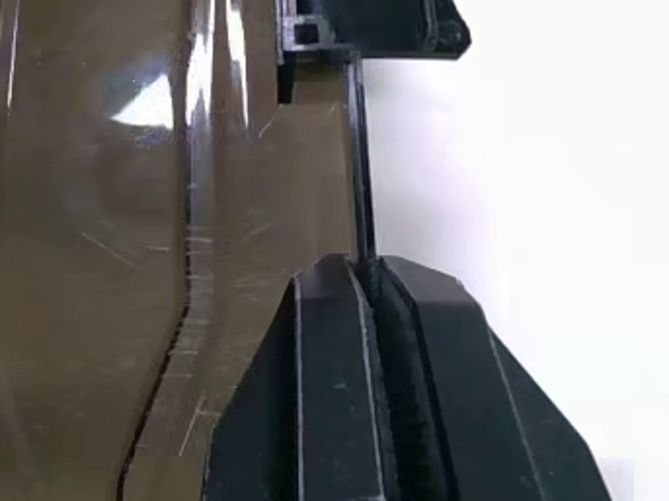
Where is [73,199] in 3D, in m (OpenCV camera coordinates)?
(-0.042, -0.008, 0.119)

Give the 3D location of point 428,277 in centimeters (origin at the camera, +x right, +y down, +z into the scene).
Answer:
(1.0, 0.3, 8.4)

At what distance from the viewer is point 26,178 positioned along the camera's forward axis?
119mm

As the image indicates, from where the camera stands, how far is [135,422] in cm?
10.8

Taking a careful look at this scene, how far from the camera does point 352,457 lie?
6.4 cm

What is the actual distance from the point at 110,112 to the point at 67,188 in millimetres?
15

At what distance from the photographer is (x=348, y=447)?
2.53 inches

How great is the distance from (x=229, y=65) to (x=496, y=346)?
2.98 inches

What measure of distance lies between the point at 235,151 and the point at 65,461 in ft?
0.175

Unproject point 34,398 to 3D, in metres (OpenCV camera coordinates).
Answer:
(-0.043, 0.021, 0.107)

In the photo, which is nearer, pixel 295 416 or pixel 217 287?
pixel 295 416

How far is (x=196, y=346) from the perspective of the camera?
0.114 meters

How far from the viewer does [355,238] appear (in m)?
0.104

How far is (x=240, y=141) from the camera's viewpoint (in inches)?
4.83

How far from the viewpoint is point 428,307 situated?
0.249 ft

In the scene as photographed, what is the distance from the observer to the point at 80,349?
111 mm

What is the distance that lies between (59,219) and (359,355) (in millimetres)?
66

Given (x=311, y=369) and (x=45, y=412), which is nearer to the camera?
(x=311, y=369)
